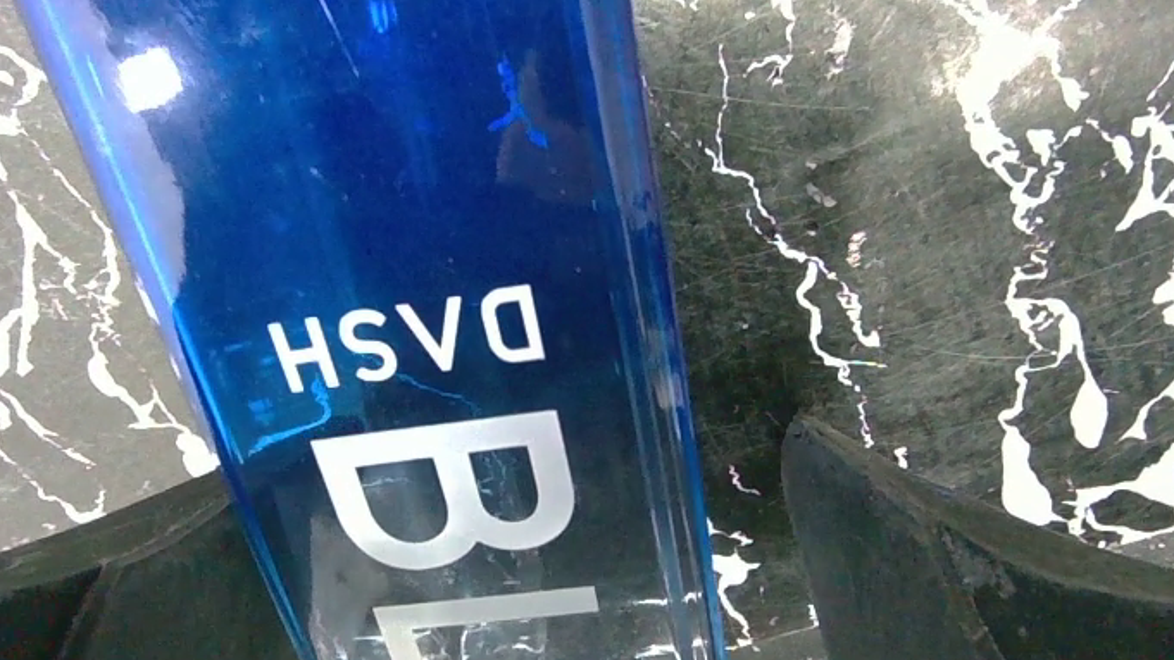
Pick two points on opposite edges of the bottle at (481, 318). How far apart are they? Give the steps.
True size ≈ 6.0 cm
Edges: (177, 364), (671, 291)
Size in the image = √((671 − 177)² + (364 − 291)²) = 499 px
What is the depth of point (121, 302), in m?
0.147
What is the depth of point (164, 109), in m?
0.077
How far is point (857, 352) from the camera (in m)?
0.144
